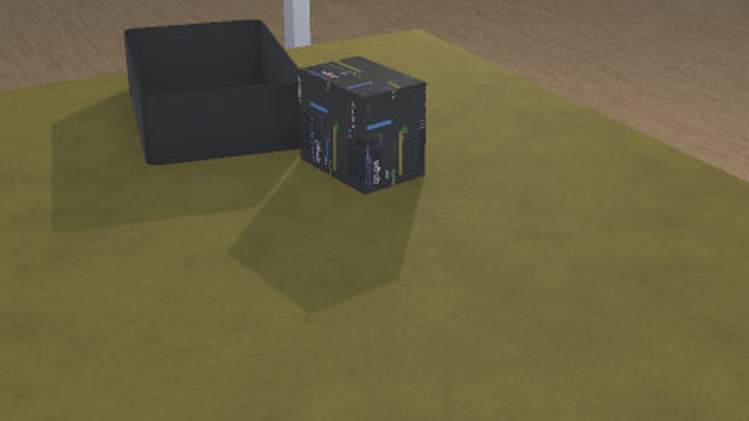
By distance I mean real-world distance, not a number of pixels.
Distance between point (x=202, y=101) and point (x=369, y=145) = 18.8cm
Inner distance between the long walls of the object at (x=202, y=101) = 16.5cm
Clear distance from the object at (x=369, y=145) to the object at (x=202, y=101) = 2.4cm
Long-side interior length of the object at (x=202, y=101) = 26.0cm
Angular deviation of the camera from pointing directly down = 64 deg
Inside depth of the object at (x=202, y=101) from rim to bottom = 7.1cm
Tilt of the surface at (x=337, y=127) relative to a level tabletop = 90 deg
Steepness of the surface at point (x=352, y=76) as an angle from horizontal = 0 deg
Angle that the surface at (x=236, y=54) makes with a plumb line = 0 deg
